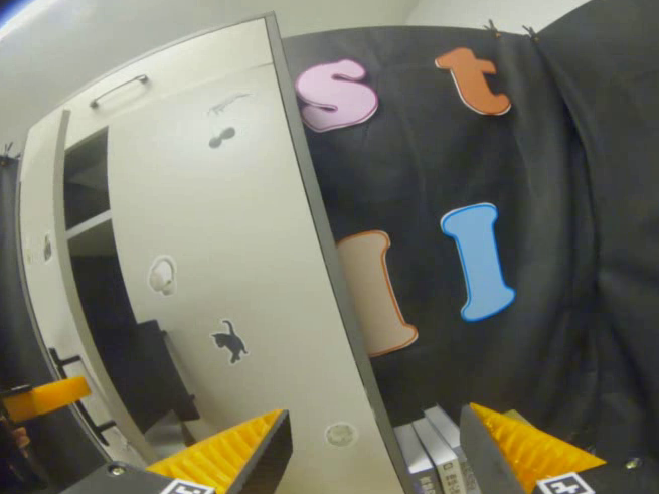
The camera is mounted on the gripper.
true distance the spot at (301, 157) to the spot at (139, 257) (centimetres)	23.9
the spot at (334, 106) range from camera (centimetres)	70.2
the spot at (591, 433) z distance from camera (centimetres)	62.2
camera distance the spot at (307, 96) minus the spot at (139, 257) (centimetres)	35.9
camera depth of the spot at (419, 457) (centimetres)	35.4
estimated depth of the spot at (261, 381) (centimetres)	34.0
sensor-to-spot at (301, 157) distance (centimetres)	36.6
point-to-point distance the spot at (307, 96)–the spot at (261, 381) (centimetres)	70.0
